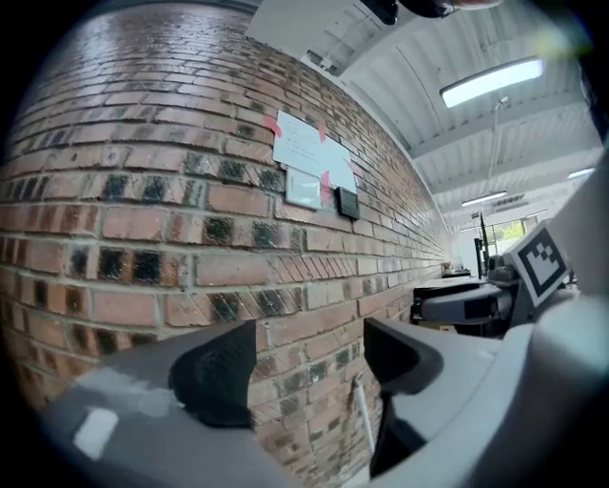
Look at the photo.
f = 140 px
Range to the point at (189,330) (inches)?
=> Somewhere near 6.2 in.
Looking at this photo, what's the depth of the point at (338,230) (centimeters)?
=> It's roughly 36.9 cm from the lens.
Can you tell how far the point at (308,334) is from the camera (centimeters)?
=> 27.0 cm or so.
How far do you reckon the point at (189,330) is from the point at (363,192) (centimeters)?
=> Around 59.2 cm, point to point.
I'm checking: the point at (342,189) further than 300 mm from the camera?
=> Yes.
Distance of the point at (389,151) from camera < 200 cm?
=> Yes.
